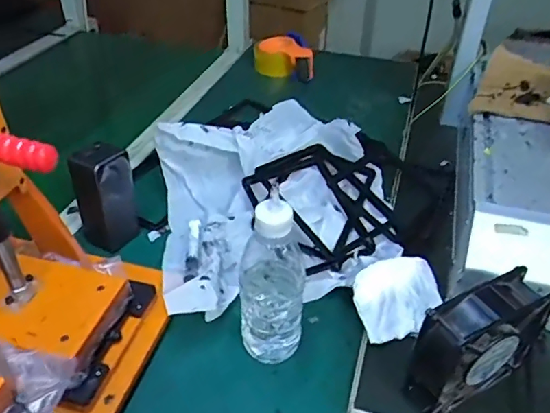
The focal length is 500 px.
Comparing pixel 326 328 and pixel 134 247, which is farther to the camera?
pixel 134 247

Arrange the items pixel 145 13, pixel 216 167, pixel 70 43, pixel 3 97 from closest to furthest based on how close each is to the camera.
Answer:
pixel 216 167 < pixel 3 97 < pixel 70 43 < pixel 145 13

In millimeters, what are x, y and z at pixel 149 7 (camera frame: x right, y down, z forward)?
(-560, -883, 2216)

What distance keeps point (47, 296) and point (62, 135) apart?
26.27 inches

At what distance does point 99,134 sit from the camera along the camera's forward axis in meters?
1.111

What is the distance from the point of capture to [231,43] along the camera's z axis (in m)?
1.153

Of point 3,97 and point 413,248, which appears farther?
point 3,97

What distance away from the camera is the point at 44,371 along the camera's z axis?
0.381m

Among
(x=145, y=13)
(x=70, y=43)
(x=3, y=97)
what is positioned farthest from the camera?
(x=145, y=13)

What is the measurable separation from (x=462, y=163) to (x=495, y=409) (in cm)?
35.6

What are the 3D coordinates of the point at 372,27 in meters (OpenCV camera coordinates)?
(0.470, -0.865, 2.411)

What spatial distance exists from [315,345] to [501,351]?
0.195 m

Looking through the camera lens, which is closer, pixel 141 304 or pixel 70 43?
pixel 141 304

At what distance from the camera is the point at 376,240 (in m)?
0.618

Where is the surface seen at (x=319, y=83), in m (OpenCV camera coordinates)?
(0.091, -0.253, 1.025)

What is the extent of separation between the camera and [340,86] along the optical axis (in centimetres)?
99.3

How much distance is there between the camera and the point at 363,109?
97.8 cm

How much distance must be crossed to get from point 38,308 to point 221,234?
0.707 ft

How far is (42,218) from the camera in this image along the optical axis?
0.548 metres

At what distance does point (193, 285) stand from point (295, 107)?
11.91 inches

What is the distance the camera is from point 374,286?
1.765ft

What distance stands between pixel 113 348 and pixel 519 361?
0.395 meters

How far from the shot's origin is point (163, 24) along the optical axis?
7.245 ft
